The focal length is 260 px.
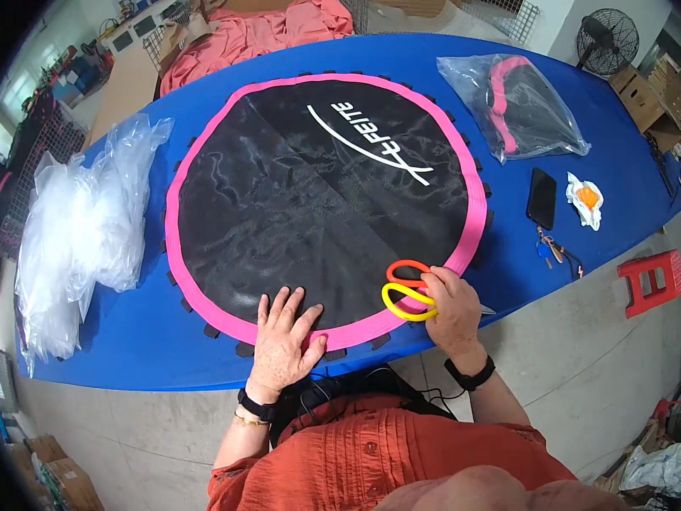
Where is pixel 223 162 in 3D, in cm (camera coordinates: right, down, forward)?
(-28.4, -22.4, 56.2)

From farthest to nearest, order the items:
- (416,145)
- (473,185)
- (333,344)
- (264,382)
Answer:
(416,145)
(473,185)
(333,344)
(264,382)

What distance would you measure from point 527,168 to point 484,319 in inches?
15.25

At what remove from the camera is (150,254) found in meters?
0.502

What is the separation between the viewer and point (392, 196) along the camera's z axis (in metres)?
0.494

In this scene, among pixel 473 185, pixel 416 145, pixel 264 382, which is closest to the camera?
pixel 264 382

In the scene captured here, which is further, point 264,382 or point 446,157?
point 446,157

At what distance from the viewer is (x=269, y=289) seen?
0.462m

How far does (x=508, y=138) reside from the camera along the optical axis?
47.8 centimetres

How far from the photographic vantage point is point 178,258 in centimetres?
48.8

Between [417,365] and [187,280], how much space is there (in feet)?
3.218

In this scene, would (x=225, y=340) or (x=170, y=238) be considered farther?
(x=170, y=238)

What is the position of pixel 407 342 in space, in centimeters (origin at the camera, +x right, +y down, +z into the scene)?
(11.7, 15.4, 43.5)

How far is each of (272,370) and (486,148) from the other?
2.123 ft

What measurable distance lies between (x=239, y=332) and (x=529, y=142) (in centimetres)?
77.1

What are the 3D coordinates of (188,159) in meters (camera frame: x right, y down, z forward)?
(-0.402, -0.251, 0.574)

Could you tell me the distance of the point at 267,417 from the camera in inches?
14.11

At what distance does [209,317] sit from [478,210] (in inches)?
21.51

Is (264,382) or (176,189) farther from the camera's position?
(176,189)

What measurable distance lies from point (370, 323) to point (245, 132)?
0.535m

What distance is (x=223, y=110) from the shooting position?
0.611m

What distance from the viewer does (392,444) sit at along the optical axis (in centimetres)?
22.8

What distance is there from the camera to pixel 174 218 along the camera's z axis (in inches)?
20.48
